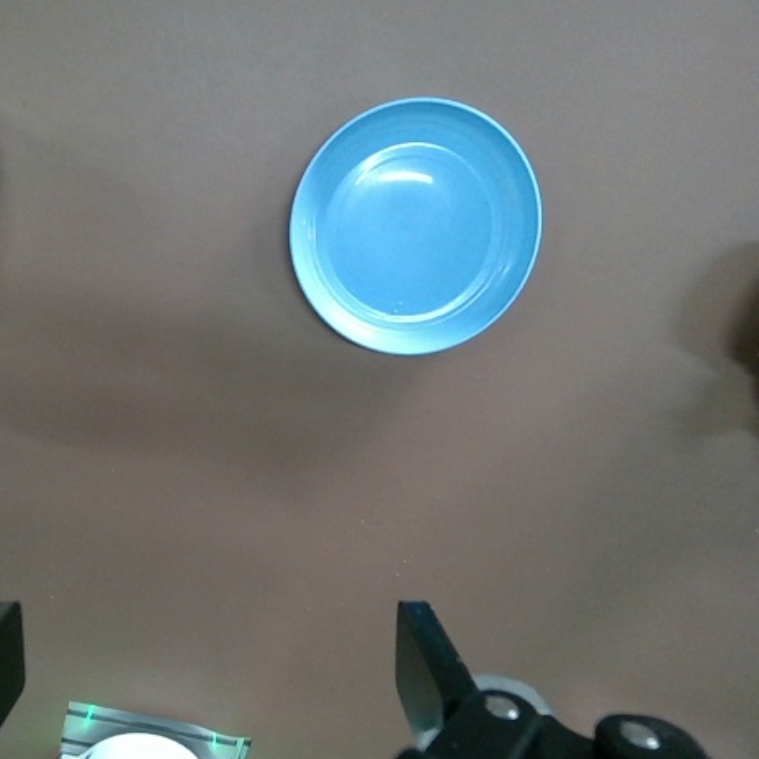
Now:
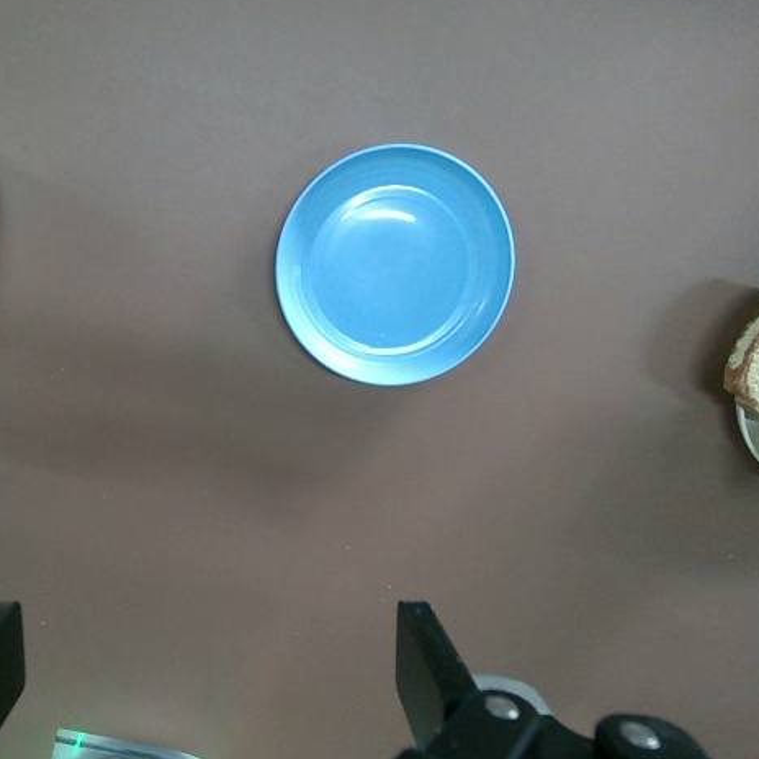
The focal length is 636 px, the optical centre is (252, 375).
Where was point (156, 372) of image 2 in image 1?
[164, 341]
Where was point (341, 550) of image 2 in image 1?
[355, 524]
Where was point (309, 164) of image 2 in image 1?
[325, 120]
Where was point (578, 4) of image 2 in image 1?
out of view
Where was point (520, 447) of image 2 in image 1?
[542, 418]
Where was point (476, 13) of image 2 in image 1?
out of view
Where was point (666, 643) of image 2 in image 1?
[687, 618]
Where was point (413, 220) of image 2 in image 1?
[433, 181]
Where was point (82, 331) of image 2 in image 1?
[88, 299]
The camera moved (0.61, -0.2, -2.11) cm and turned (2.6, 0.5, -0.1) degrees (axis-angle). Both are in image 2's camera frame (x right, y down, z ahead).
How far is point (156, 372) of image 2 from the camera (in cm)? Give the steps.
Same point in image 1: (164, 341)
Lens distortion: small
Without the rotation = (164, 341) rotated by (-2.6, -0.5, 0.1) degrees = (158, 370)
Parallax in x = 158 - 156 = 2 px, too small to triangulate
Depth ≈ 56.8 cm
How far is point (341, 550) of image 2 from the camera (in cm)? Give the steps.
Same point in image 1: (355, 524)
Lens distortion: small
Without the rotation = (355, 524) rotated by (-2.6, -0.5, 0.1) degrees = (350, 555)
Parallax in x = 350 - 341 = 9 px, too small to triangulate
Depth ≈ 61.4 cm
